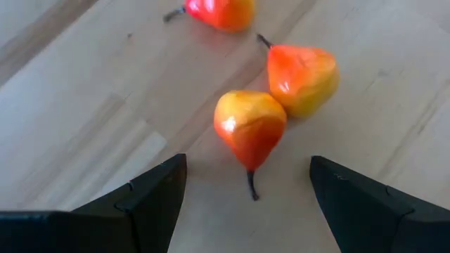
| range to the small orange-red pear-shaped fruit @ <250, 116> from gripper tips | 3.2 centimeters |
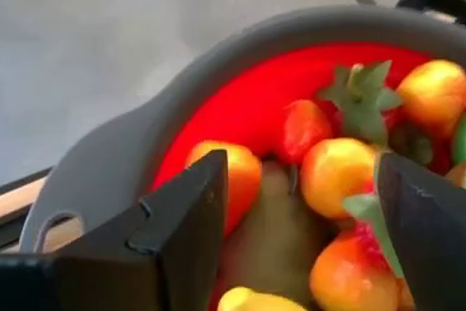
| range to the orange-yellow fruit @ <340, 161> from gripper tips | 4.7 centimeters |
